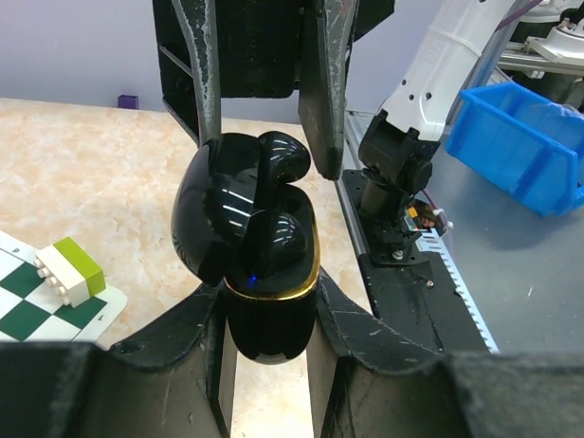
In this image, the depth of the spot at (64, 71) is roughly 0.718 m.
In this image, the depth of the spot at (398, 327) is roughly 0.464 m.
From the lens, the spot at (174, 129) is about 0.687 m away.
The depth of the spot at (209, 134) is 0.124 m.
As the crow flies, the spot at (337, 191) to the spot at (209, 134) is 0.521 m.
